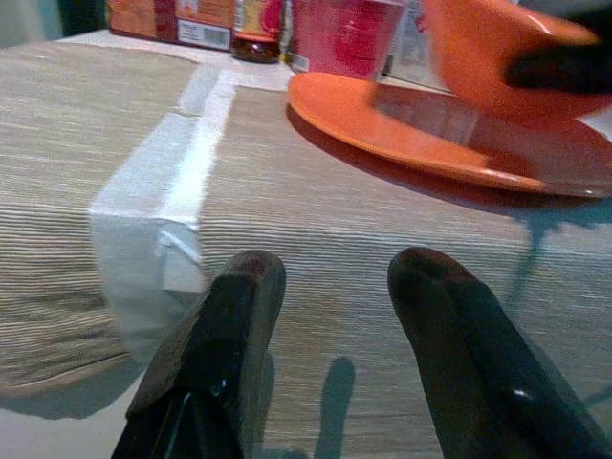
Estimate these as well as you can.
Q: depth check: pixel (217, 224) beyond pixel (452, 263)? (yes/no)
A: Yes
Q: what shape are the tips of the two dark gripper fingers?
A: rounded
Q: distance from camera to the orange plate at pixel (420, 134)?
A: 29.8 centimetres or so.
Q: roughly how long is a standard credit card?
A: about 8.6 cm
Q: Which sits further from the lens, pixel (450, 242) or pixel (491, 90)?
A: Pixel (491, 90) is deeper.
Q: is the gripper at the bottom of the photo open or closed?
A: it's open, with a gap between its two fingers.
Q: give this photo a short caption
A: gripper facing a cloth-covered table
Q: If you stretched a string from pixel (343, 213) straight to the orange plate at pixel (420, 134), how long would it be?
A: I get 15.6 centimetres.
